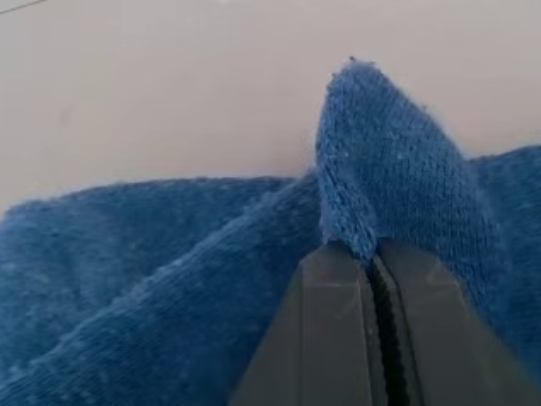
sensor-to-pixel column 294, row 302 distance: 7 cm
camera-to-pixel column 36, row 94 distance: 18 cm
pixel column 487, row 377 range from camera: 6 cm
real distance pixel column 487, row 377 to pixel column 36, row 94: 15 cm
pixel column 538, row 226 depth (from camera): 12 cm
